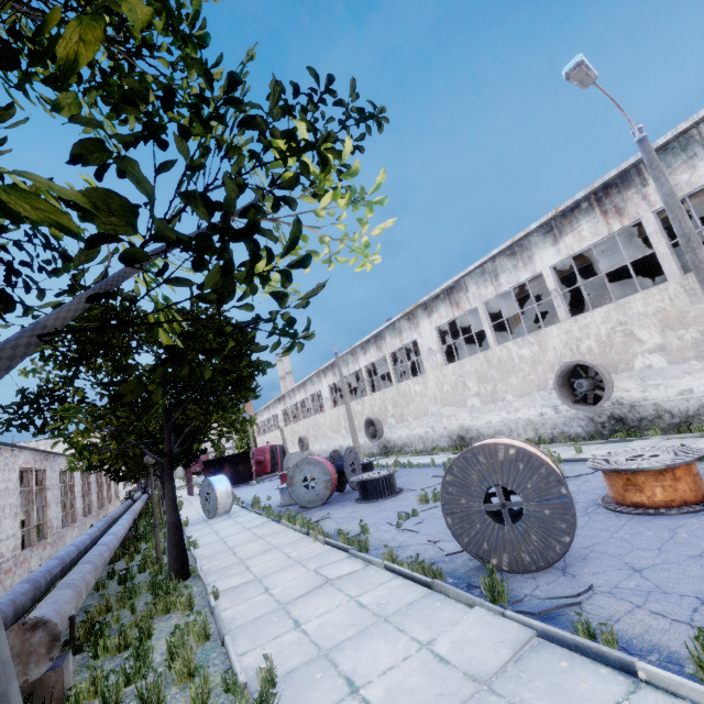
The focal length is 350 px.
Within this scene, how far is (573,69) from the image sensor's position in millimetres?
8664

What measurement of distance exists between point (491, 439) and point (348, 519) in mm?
6954

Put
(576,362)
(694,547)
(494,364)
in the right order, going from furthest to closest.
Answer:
1. (494,364)
2. (576,362)
3. (694,547)

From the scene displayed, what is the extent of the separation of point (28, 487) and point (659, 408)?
25.6 m

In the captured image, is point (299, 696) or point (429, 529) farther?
point (429, 529)

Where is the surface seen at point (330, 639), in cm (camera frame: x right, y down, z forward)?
(-31, 416, 509)

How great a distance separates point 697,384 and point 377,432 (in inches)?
806

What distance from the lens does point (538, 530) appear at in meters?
5.62

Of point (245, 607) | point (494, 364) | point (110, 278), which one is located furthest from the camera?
point (494, 364)

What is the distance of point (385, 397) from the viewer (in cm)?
2898

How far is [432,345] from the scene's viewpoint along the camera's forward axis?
77.4 ft

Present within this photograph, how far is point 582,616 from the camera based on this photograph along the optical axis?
14.3 feet

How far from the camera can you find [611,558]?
554cm

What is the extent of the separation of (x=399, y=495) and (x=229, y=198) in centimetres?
1349

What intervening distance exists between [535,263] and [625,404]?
7270mm

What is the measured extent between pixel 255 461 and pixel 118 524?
76.0 ft

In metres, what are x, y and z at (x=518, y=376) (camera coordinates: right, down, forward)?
(8.64, 1.28, 18.25)

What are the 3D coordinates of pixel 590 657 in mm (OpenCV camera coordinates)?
(2483, 3183, 3670)

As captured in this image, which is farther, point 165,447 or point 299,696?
point 165,447

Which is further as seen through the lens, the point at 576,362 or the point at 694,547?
the point at 576,362

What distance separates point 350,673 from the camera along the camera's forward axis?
14.1 ft

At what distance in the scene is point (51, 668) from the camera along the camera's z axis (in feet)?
16.6

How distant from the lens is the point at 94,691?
16.4 feet
